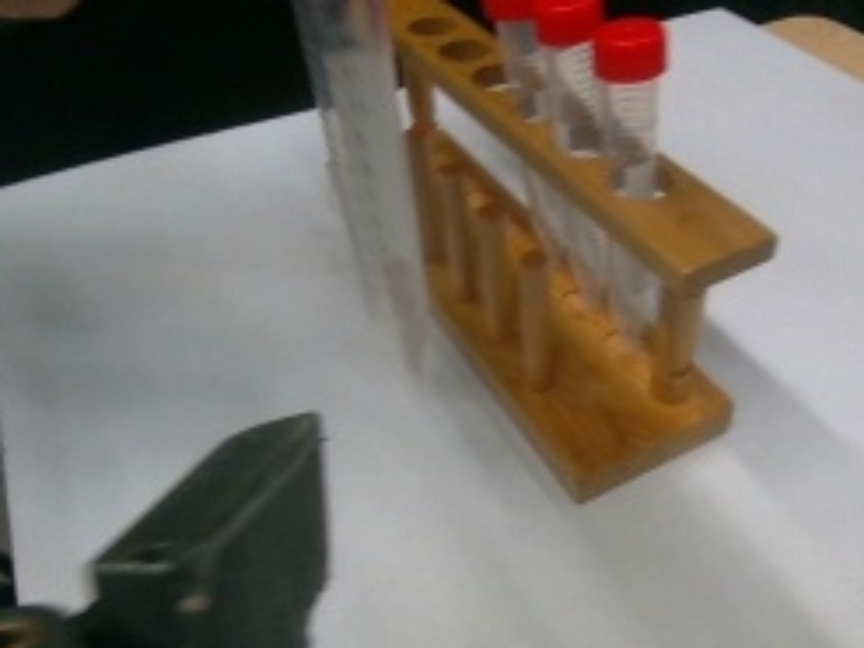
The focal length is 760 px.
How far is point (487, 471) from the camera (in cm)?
27.4
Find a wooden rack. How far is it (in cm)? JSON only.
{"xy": [606, 394], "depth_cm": 27.7}
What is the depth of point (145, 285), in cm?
35.0
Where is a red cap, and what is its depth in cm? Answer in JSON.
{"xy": [627, 40], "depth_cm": 20.4}
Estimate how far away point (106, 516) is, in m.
0.26
